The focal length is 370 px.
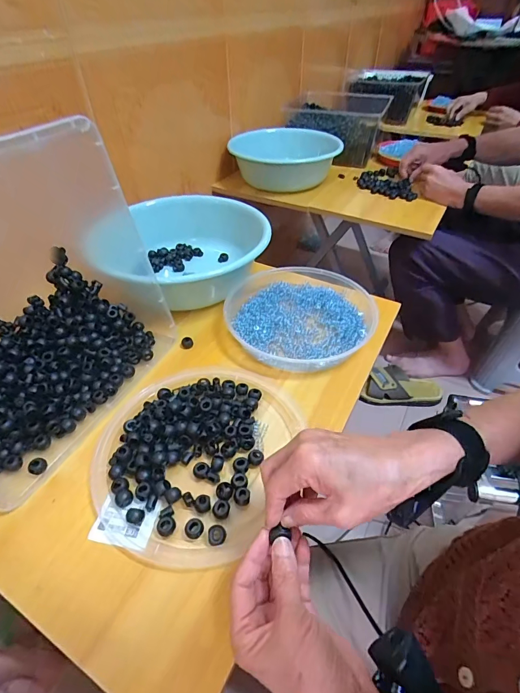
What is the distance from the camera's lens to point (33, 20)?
53.8cm

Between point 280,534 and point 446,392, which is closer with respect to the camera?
point 280,534

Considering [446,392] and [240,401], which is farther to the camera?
[446,392]

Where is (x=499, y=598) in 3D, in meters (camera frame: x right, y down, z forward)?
(0.164, 0.173, 0.252)

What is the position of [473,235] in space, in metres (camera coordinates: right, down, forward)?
(0.517, -0.268, 0.887)

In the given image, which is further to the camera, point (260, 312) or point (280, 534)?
point (260, 312)

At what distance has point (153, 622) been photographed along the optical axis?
0.312 m

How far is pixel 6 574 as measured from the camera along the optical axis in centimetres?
34.1

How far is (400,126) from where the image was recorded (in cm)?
139.0

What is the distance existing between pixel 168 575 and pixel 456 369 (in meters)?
1.073

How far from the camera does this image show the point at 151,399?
0.471 metres

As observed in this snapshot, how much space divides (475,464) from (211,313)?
1.424 feet

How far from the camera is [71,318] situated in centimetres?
51.5

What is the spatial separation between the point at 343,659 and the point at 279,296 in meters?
0.479

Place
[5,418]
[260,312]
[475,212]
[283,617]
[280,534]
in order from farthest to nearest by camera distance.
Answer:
[475,212] > [260,312] > [5,418] > [280,534] > [283,617]

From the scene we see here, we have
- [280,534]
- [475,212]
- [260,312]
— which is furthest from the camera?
[475,212]

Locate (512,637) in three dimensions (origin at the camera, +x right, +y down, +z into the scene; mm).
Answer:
(161, 185, 234)

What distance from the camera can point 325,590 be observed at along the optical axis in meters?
0.434

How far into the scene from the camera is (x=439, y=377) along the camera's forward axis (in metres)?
1.147

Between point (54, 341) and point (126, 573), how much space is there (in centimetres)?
30.8

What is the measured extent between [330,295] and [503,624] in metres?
0.455

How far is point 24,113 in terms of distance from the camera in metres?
0.554

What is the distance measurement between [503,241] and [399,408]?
0.505 meters
